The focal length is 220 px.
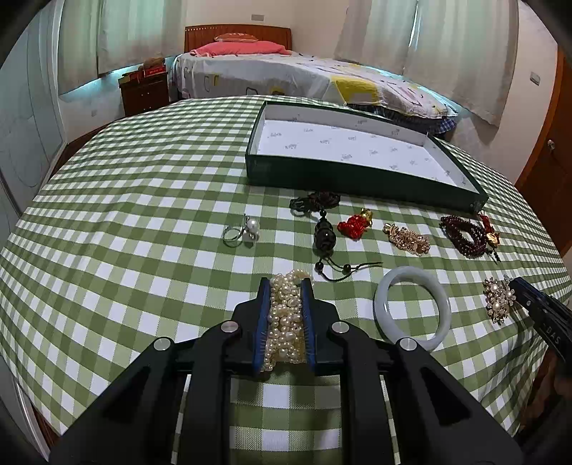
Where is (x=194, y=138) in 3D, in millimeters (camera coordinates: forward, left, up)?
(286, 136, 136)

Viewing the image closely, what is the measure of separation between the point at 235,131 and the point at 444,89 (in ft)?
5.728

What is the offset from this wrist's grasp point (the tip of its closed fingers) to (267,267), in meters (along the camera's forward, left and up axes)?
(0.023, 0.013, 0.009)

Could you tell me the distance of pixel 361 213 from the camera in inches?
7.70

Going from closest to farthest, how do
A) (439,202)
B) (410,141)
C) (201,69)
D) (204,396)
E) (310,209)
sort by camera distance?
(204,396) < (310,209) < (439,202) < (410,141) < (201,69)

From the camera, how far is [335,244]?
0.164 metres

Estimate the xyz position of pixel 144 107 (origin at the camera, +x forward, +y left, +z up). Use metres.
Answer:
(1.464, 1.284, 1.123)

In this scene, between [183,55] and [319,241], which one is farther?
[183,55]

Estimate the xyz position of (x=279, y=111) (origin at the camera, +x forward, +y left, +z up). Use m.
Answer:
(0.342, 0.012, 0.205)

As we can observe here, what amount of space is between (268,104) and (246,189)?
0.703 ft

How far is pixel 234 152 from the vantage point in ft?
0.859

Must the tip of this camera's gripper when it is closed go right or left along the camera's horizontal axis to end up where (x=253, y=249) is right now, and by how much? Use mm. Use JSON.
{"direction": "left", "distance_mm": 24}

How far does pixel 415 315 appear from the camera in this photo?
0.134 meters

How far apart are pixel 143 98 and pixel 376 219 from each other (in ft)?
7.095

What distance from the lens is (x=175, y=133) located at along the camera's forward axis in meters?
0.302

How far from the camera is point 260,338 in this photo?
7.1cm

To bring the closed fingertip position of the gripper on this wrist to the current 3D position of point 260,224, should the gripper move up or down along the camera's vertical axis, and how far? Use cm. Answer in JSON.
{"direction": "up", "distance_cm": 4.0}

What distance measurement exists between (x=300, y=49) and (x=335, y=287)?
2996 millimetres

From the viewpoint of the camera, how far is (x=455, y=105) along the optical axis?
1106mm

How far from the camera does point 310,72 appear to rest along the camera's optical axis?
53.6cm

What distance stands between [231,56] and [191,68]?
34.5 cm

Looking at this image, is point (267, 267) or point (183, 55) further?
point (183, 55)

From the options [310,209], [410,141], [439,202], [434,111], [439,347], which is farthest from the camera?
[434,111]

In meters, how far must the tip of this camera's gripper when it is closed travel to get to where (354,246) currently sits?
0.074

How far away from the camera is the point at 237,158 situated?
25.1 centimetres

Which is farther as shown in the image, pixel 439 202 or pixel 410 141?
pixel 410 141

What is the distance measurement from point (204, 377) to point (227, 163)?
9.20 inches
